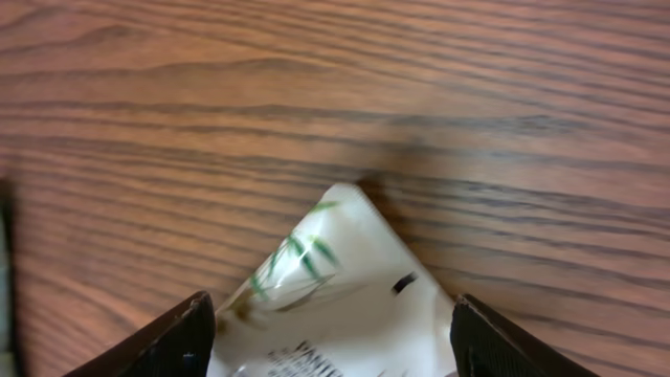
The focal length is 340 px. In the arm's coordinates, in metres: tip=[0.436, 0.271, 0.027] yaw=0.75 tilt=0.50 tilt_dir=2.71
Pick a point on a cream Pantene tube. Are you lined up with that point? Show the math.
Cream Pantene tube: pixel (338, 313)
Going straight down, the gripper lands at: (335, 304)
Error right in the picture ≈ 0.002 m
Error up in the picture ≈ -0.003 m
Picture right, in the arm's axes = (cos(yaw), sin(yaw)) = (cos(0.75), sin(0.75)) = (0.732, 0.682)
Picture up, in the arm's axes = (-sin(yaw), cos(yaw)) = (-0.682, 0.732)
Move = error right × picture right + error up × picture up = 0.002 × (0.732, 0.682) + (-0.003) × (-0.682, 0.732) = (0.004, -0.001) m
Goal = tip + move = (0.436, 0.271) + (0.004, -0.001) = (0.440, 0.270) m
Length of the move = √(0.004² + (-0.001)²) = 0.004 m
Lined up (within 0.02 m)? 0.004 < 0.02, so yes
